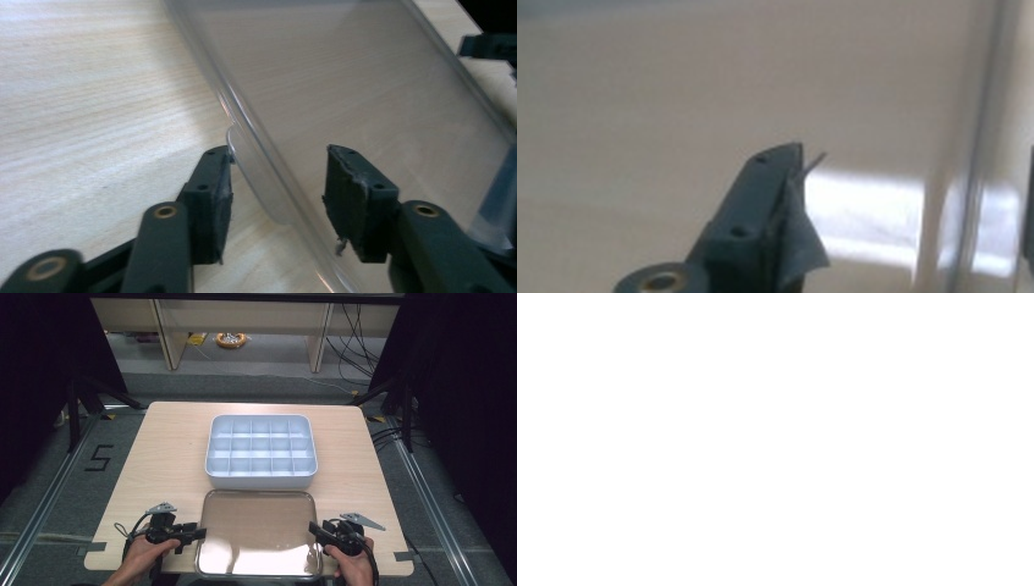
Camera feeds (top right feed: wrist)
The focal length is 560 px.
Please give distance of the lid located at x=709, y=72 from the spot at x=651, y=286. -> ~134 millimeters
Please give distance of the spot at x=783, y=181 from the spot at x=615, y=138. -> ~130 millimeters
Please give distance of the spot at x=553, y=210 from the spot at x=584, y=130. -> ~31 millimeters
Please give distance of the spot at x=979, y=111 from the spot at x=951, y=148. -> ~13 millimeters
